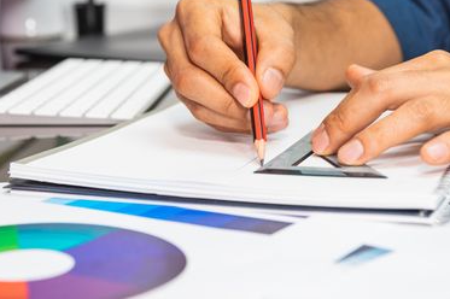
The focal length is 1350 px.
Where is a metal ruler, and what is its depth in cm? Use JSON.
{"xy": [305, 152], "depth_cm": 91.6}
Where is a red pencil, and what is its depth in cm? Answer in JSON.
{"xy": [249, 39], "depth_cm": 94.1}
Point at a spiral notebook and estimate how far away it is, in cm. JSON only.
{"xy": [234, 169], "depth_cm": 88.9}
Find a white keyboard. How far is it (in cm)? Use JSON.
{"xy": [81, 95], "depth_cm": 118.0}
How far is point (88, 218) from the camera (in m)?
0.838
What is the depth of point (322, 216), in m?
0.828
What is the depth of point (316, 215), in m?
0.831
